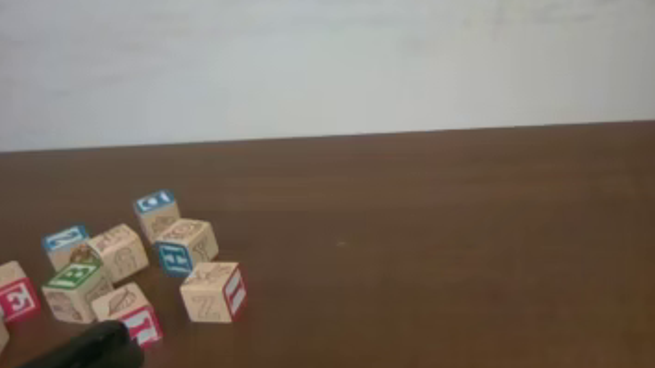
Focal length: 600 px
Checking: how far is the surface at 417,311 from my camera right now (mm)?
Its depth is about 405 millimetres.
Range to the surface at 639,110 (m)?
The camera is 0.581 metres from the surface at 639,110.
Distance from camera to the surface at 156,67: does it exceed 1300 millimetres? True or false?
false
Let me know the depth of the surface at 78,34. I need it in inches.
It's roughly 27.1 inches from the lens.
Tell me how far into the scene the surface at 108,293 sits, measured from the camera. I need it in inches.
Somewhere near 18.6 inches.
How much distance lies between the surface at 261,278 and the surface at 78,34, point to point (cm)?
roughly 38.9 centimetres
